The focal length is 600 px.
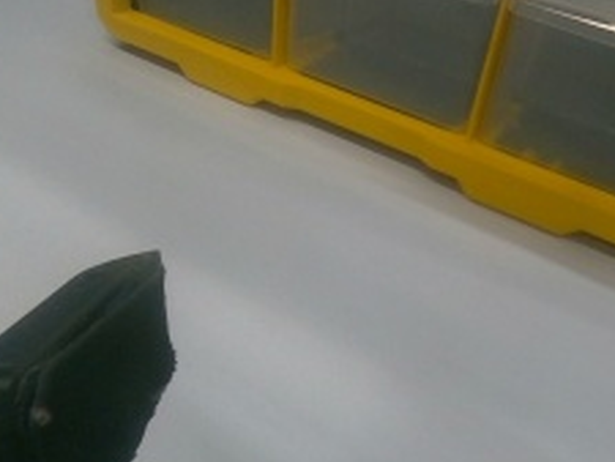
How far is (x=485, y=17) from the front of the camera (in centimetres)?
25.8

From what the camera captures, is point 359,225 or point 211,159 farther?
point 211,159

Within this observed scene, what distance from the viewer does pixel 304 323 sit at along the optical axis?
224 millimetres

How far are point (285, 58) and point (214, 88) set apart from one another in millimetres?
52

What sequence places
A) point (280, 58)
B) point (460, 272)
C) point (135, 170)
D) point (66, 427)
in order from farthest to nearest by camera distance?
point (280, 58)
point (135, 170)
point (460, 272)
point (66, 427)

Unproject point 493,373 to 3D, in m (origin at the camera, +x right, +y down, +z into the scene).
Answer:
(0.068, 0.052, 0.209)

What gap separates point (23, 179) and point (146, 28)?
0.14 m

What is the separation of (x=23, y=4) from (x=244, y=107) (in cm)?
21.7

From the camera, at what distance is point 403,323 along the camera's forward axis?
0.743 ft

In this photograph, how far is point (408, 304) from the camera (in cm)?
23.5

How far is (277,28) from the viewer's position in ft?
1.08

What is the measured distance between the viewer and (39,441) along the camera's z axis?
6.3 cm

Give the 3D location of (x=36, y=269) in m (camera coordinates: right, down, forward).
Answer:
(-0.104, 0.015, 0.239)

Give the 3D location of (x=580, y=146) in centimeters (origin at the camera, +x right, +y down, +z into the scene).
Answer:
(12.5, -3.9, 26.2)

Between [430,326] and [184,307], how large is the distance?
3.69 inches

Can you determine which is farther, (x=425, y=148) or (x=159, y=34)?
(x=159, y=34)

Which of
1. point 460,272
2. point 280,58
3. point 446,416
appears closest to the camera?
point 446,416

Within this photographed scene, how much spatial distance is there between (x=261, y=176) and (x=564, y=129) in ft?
0.48

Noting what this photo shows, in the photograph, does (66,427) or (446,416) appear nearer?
(66,427)

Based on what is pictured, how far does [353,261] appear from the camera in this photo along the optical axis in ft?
0.83

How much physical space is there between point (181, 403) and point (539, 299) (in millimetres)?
148

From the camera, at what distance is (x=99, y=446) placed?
74 millimetres

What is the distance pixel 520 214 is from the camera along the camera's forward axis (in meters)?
0.28
